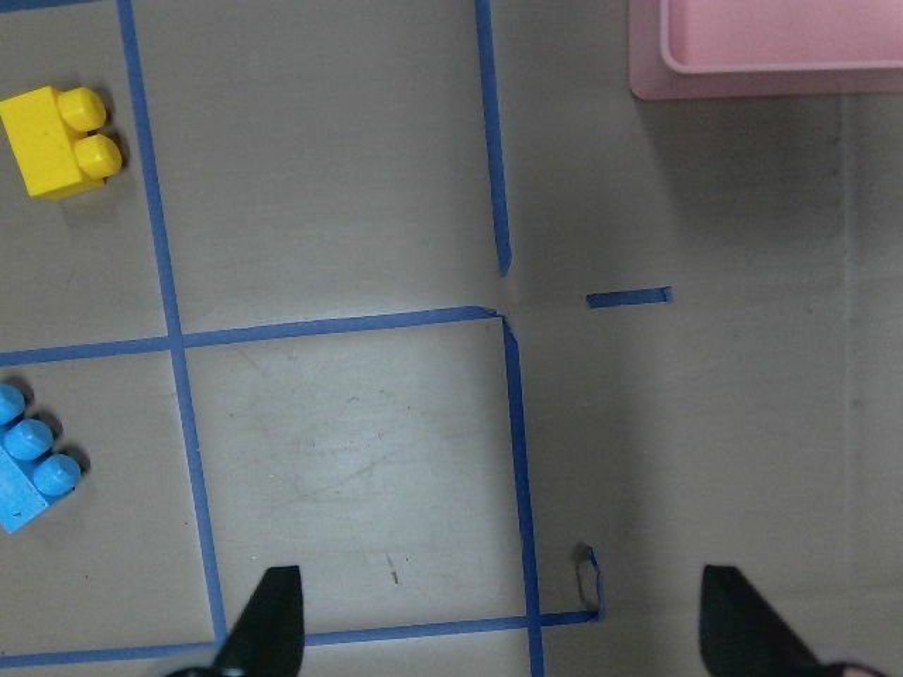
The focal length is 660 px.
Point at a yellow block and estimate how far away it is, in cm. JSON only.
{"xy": [48, 123], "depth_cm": 42.6}
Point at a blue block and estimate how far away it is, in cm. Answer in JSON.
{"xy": [38, 478], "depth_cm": 45.7}
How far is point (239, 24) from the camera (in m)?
0.431
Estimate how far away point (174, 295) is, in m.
0.467
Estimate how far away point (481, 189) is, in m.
0.450
